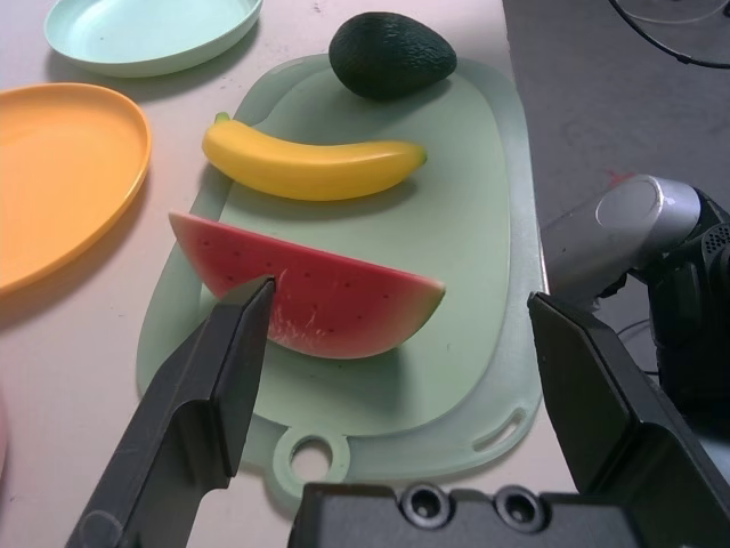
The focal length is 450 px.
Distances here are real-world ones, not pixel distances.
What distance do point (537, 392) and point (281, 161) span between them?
183 millimetres

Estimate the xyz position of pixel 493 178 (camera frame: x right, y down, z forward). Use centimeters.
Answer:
(7.9, -6.0, 27.6)

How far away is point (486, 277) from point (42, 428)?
0.226 meters

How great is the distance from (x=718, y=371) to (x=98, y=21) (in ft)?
2.066

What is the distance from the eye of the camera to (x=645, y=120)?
1375 millimetres

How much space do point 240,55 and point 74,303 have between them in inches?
9.84

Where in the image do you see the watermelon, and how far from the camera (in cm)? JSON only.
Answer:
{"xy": [309, 298], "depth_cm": 18.4}

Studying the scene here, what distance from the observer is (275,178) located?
264mm

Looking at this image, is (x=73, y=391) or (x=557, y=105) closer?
(x=73, y=391)

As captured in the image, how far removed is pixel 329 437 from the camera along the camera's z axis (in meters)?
0.189

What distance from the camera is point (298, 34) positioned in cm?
39.5

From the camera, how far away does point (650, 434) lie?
0.252ft

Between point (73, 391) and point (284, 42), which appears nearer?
point (73, 391)

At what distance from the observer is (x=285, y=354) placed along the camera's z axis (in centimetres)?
21.5

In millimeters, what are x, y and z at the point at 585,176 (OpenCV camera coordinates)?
(628, -286, 1276)

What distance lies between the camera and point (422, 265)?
0.243m

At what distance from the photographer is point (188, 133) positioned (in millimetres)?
328

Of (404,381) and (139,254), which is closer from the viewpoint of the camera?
(404,381)
